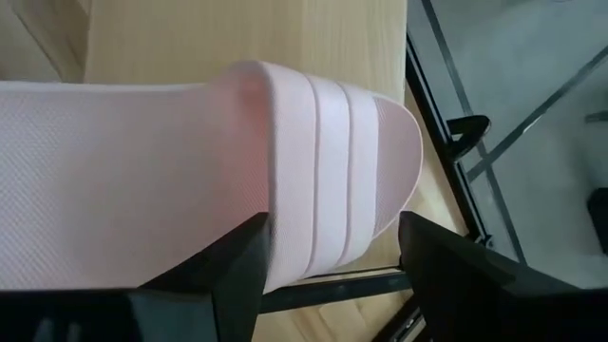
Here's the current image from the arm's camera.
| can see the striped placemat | 0. |
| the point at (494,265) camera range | 0.07 metres. |
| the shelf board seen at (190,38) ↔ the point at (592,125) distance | 3.70 metres. |
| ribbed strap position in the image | (285,218) |
